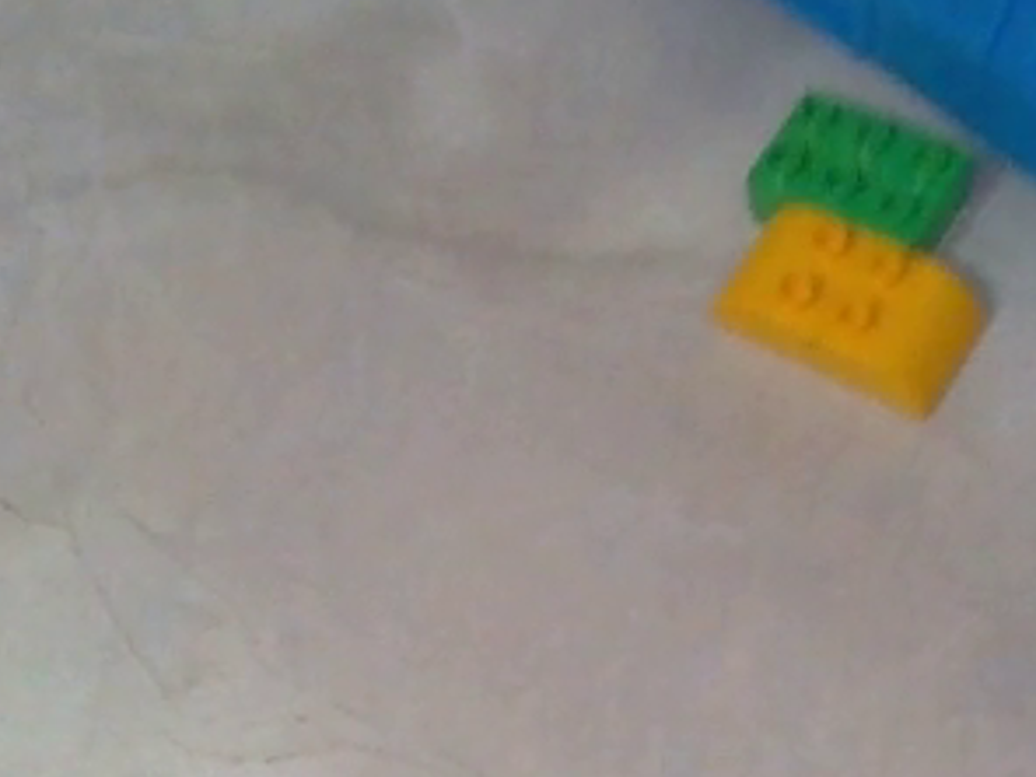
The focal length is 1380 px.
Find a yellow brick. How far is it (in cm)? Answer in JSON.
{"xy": [876, 313], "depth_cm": 33.2}
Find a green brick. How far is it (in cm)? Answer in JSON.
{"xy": [883, 173], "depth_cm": 34.7}
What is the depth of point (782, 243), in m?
0.344
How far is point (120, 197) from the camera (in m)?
0.410
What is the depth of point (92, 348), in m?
0.392
